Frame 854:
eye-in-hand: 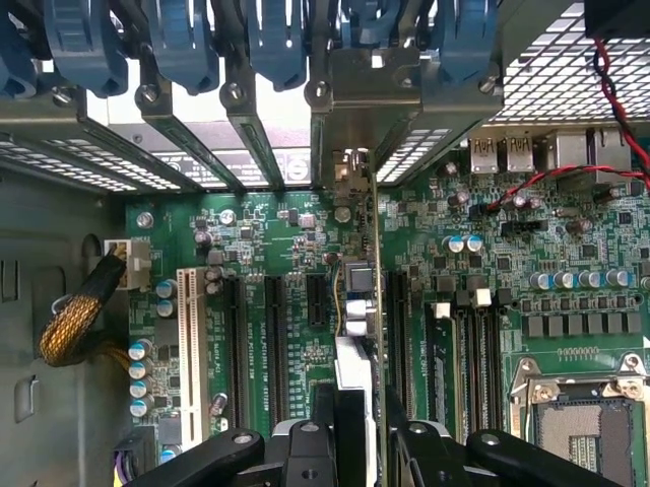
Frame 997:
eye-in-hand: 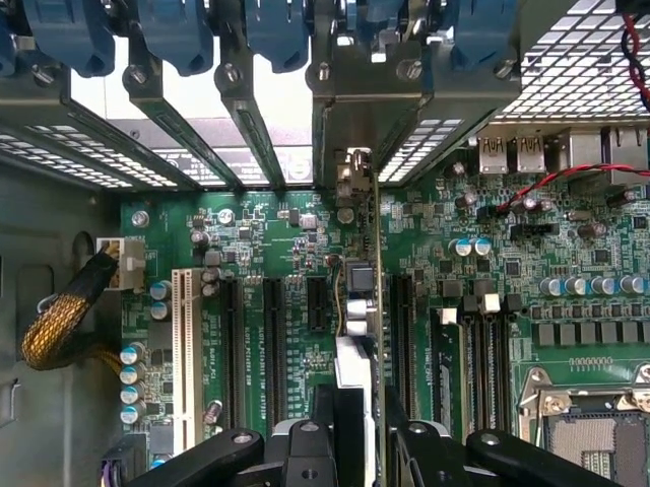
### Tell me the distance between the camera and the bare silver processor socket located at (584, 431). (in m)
0.194 m.

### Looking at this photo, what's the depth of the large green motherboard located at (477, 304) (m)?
0.185 m.

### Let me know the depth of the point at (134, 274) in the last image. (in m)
0.181 m.

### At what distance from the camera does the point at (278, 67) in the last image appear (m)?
0.084 m.

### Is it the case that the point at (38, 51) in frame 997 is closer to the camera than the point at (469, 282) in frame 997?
Yes.

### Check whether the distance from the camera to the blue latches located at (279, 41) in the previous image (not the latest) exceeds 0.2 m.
No.

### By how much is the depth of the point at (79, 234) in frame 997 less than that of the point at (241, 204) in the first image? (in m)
0.030 m.

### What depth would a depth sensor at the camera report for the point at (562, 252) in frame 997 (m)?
0.199 m.

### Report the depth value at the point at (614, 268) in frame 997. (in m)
0.200 m.

